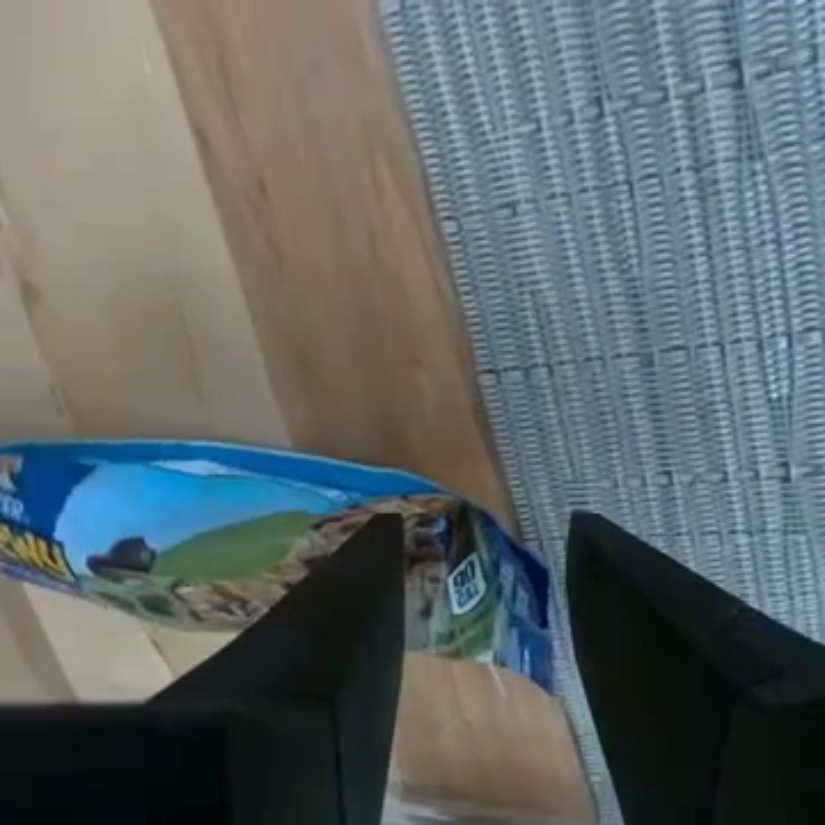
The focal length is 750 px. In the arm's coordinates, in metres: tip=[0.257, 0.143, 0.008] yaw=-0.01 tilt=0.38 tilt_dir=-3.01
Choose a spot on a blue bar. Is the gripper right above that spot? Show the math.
Blue bar: at (468, 583)
Going straight down, the gripper lands at: (518, 484)
Error right in the image: about -0.003 m
Error up in the image: about -0.011 m
Image right, in the arm's axes = (cos(yaw), sin(yaw)) = (cos(-0.01), sin(-0.01)) = (1.000, -0.010)
Image up, in the arm's axes = (-sin(yaw), cos(yaw)) = (0.010, 1.000)
Move = error right * image right + error up * image up = -0.003 * (1.000, -0.010) + (-0.011) * (0.010, 1.000) = (-0.003, -0.011) m
Goal = tip + move = (0.257, 0.143) + (-0.003, -0.011) = (0.254, 0.132) m
Length of the move = sqrt((-0.003)^2 + (-0.011)^2) = 0.011 m
Lined up (within 0.02 m)? 0.011 < 0.02, so yes
